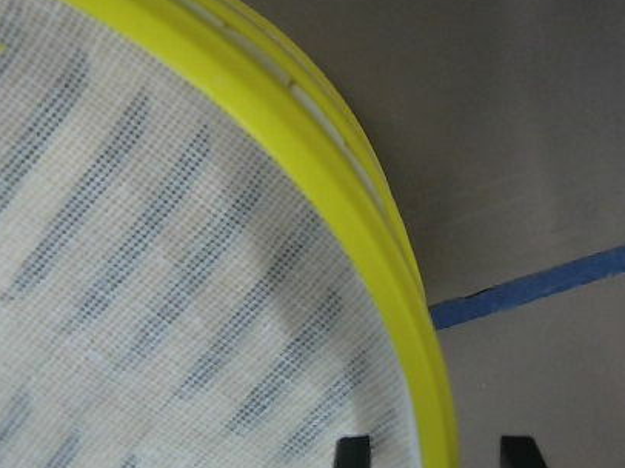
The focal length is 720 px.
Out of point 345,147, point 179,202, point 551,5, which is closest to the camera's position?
point 345,147

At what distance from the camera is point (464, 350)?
25.6cm

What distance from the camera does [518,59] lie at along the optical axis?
225 mm

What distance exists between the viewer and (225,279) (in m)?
0.156

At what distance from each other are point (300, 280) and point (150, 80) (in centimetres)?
5.1

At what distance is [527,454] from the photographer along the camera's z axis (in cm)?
14.3

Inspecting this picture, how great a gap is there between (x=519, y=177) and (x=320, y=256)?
0.362 ft

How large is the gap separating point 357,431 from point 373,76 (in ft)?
0.376

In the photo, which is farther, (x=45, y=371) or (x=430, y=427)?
(x=45, y=371)

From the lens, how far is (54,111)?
0.145 metres

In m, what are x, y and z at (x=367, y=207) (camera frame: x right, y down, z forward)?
(0.009, -0.004, 0.117)

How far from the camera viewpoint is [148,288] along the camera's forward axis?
0.514 feet

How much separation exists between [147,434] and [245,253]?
0.049 m

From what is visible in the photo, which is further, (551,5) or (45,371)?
(551,5)

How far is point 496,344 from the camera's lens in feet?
0.836

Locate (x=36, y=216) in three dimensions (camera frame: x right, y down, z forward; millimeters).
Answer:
(-56, -4, 152)

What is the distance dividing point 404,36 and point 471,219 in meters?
0.065

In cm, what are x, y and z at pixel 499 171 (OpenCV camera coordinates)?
(6.3, -2.1, 23.6)

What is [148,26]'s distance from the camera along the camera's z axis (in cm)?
10.6

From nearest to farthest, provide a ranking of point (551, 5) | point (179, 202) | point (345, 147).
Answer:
point (345, 147)
point (179, 202)
point (551, 5)

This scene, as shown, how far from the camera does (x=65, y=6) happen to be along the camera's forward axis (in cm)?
13.8

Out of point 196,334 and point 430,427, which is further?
point 196,334

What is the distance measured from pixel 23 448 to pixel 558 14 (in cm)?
19.2
